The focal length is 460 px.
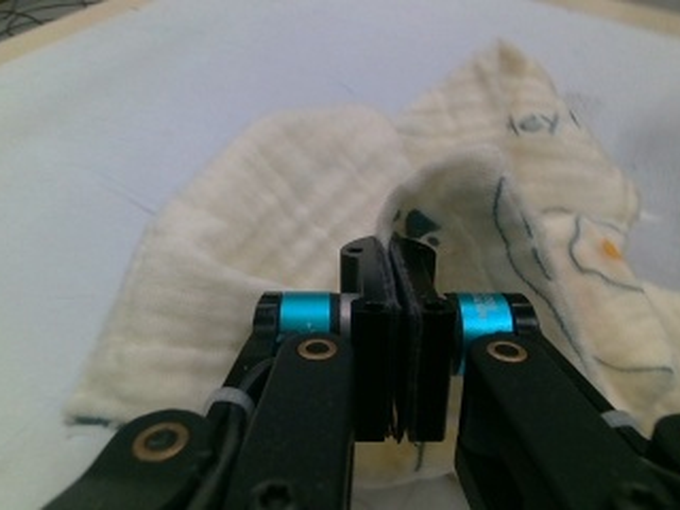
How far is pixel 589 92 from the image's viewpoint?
0.275m

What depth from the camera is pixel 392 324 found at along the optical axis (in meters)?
0.082

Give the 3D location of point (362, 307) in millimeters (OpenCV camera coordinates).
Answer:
(4, 9, 83)

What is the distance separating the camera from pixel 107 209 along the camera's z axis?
0.199 m

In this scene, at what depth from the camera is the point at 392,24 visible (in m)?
0.325

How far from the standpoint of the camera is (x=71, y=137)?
0.231 meters

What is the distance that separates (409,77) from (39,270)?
0.220m

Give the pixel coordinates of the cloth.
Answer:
(462, 181)

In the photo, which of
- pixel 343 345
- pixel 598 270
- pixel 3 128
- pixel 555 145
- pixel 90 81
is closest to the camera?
pixel 343 345

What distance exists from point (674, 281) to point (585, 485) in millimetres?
173

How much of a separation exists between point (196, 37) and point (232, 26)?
0.028 metres

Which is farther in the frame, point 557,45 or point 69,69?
point 557,45

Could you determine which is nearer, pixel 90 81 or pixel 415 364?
pixel 415 364

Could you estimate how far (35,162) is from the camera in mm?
217

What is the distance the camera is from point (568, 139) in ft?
0.569

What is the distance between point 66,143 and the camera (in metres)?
0.227

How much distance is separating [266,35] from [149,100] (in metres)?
0.100

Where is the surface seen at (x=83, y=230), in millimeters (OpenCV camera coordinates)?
(-107, -10, 191)
